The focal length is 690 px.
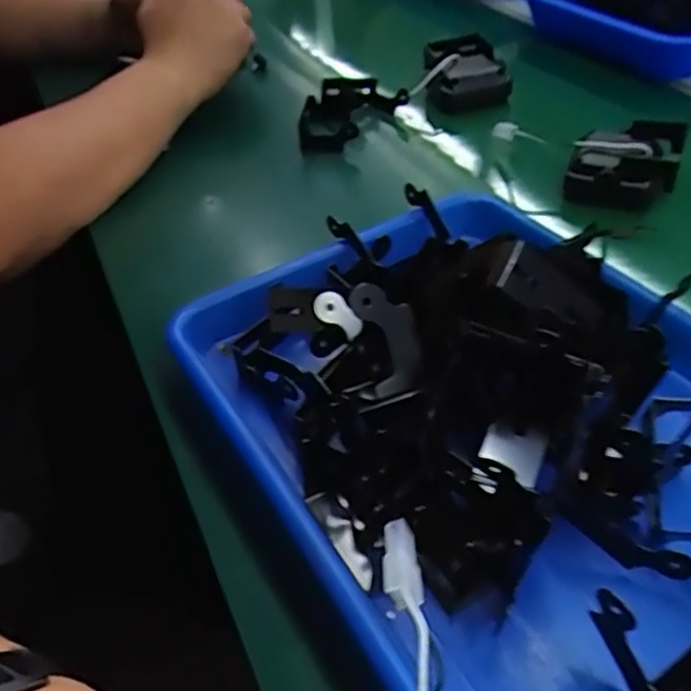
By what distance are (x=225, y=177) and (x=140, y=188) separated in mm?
73

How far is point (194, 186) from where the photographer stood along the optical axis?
1.926ft

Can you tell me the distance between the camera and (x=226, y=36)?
62.7cm

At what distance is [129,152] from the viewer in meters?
0.573

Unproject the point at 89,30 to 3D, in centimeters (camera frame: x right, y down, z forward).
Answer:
(-32.0, -39.3, 85.6)

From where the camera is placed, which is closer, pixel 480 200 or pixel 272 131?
pixel 480 200

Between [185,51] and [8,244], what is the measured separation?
0.737 feet

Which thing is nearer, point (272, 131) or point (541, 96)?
point (272, 131)

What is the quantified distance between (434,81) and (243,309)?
34.1 centimetres

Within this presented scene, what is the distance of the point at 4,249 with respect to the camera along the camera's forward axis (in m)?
0.562

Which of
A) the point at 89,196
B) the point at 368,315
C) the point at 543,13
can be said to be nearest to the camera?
the point at 368,315

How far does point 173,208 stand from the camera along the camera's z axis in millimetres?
575

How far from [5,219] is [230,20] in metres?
0.261

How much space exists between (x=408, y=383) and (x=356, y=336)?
0.241 feet

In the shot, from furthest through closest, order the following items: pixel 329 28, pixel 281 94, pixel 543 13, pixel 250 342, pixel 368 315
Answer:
pixel 329 28 > pixel 543 13 > pixel 281 94 > pixel 250 342 > pixel 368 315

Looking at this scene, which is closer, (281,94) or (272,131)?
(272,131)

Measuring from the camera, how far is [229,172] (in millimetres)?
601

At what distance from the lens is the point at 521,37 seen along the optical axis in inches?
31.60

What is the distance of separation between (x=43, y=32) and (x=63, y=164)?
44.3 cm

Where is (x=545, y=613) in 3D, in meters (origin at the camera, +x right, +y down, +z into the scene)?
(0.083, 0.112, 0.286)

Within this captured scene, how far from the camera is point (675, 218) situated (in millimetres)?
510

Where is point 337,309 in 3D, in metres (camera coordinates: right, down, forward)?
(-0.004, -0.019, 0.365)

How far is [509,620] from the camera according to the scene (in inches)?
11.12
